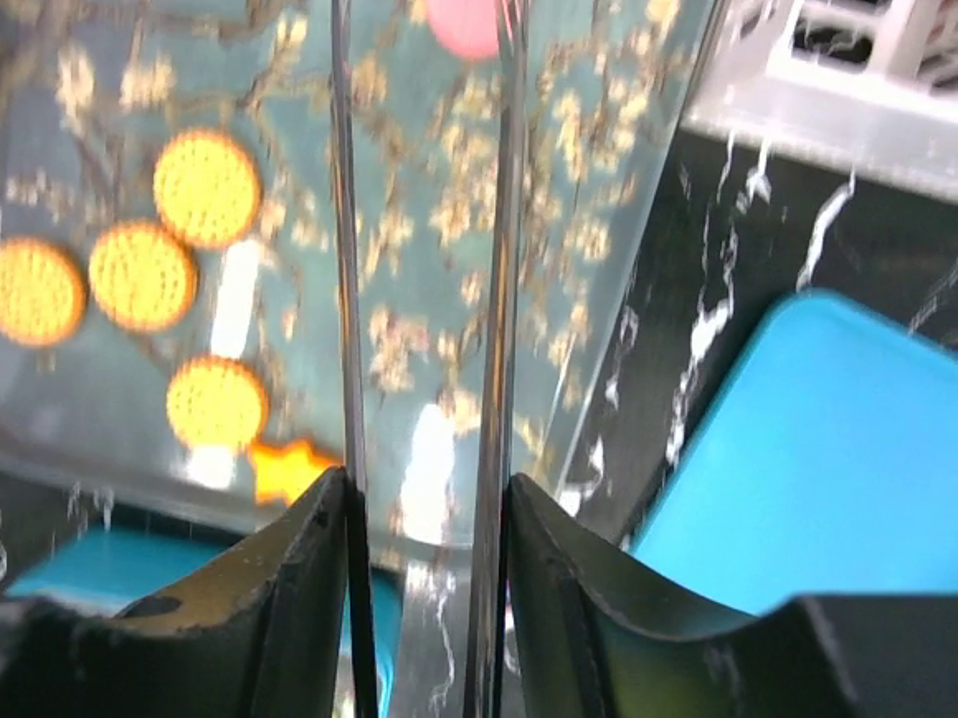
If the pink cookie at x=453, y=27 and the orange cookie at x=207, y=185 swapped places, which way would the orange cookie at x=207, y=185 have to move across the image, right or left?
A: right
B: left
A
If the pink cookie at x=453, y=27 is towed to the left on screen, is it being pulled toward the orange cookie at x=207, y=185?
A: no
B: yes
B
